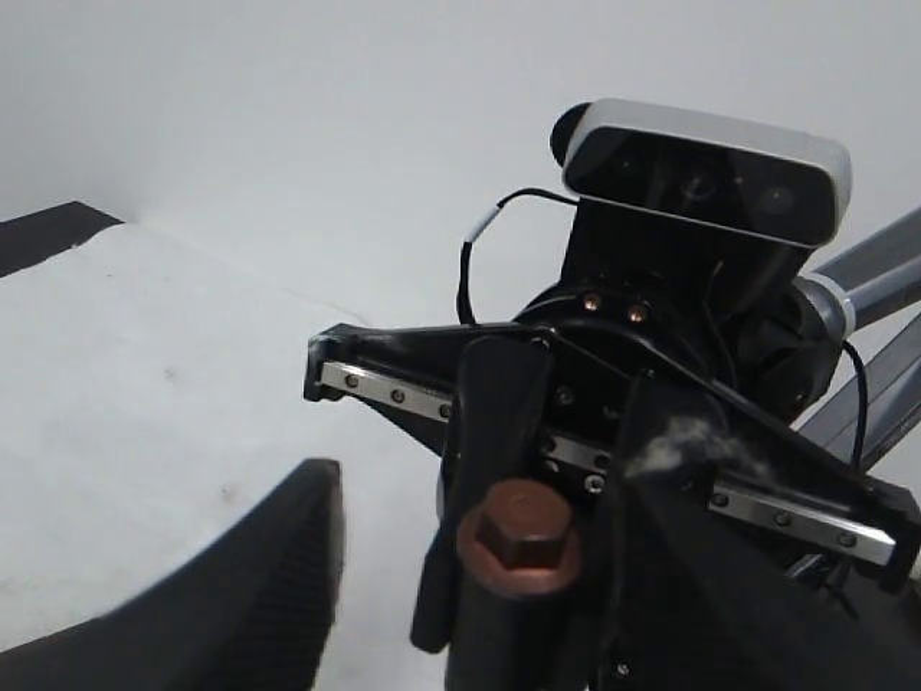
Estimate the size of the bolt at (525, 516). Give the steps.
Real span: about 1.5 cm
Edges: (512, 569), (534, 482)
Apparent span = sqrt((534 - 512)^2 + (569 - 482)^2) = 90 px
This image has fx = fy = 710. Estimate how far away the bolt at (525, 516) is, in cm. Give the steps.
Distance from the camera = focal length * real span / apparent span = 710 * 1.5 / 90 = 11.8 cm
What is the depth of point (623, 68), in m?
0.565
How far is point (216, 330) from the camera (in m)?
0.688
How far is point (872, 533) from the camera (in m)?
0.165
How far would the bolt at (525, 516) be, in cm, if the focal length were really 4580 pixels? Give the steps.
Distance from the camera = focal length * real span / apparent span = 4580 * 1.5 / 90 = 76.3 cm
